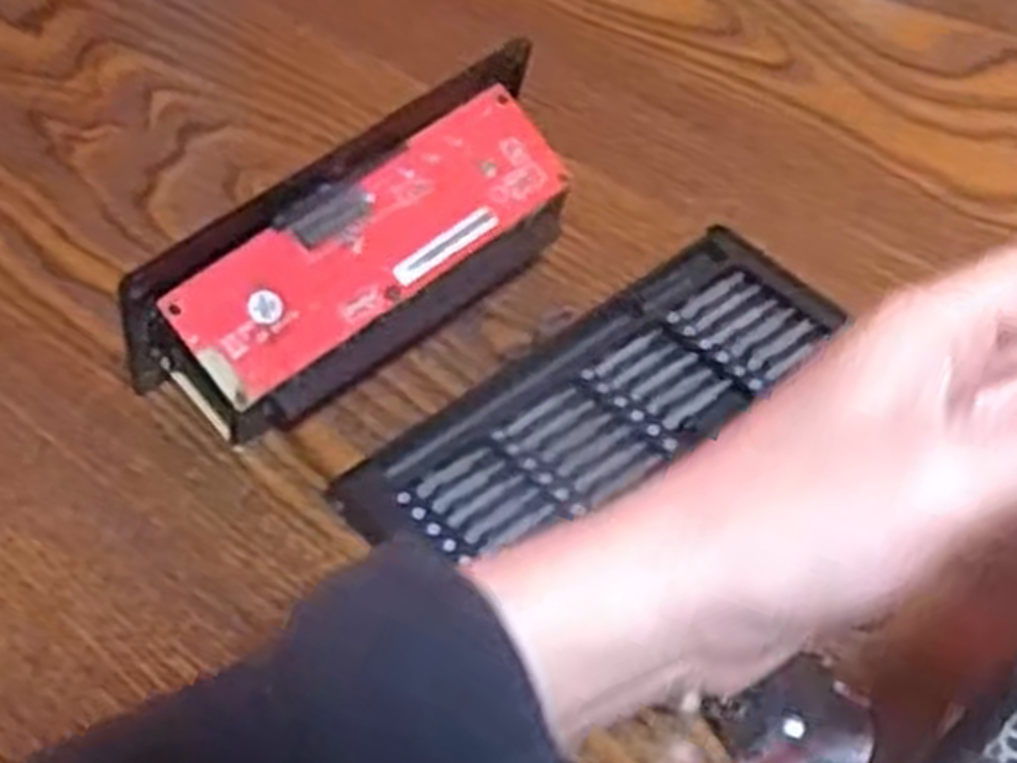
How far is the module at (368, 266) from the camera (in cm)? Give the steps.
Endpoints: (136, 390), (547, 142)
Real span: about 14.8 cm
Span in pixels = sqrt((547 - 136)^2 + (390 - 142)^2) = 480 px
Focal length: about 1370 px
Distance from the camera = focal length * real span / span in pixels = 1370 * 14.8 / 480 = 42.2 cm
